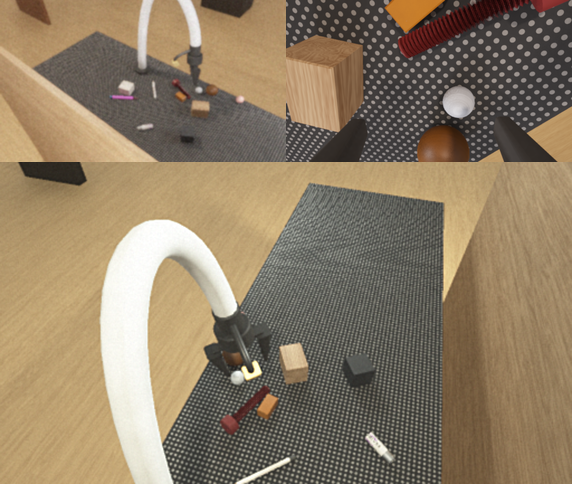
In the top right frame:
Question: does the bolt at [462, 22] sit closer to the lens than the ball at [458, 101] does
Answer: yes

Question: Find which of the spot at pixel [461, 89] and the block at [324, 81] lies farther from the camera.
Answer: the spot at pixel [461, 89]

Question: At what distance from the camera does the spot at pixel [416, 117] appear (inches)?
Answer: 9.3 inches

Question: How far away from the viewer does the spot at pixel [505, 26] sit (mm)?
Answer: 171 millimetres

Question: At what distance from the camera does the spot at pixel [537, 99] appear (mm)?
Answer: 200 millimetres

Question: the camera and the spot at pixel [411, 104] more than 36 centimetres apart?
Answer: no

